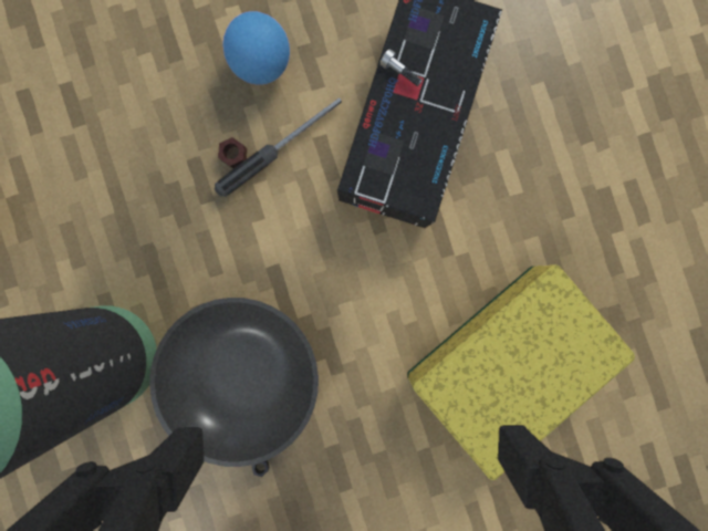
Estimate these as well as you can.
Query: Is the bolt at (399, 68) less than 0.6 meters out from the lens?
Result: Yes
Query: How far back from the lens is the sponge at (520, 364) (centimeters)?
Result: About 24.5 centimeters.
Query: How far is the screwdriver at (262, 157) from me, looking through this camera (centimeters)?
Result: Somewhere near 27.0 centimeters.
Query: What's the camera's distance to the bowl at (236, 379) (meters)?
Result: It's roughly 0.275 meters from the lens.
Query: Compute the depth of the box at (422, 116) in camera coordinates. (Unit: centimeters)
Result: Close to 24.6 centimeters.
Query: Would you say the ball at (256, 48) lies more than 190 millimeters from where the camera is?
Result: Yes
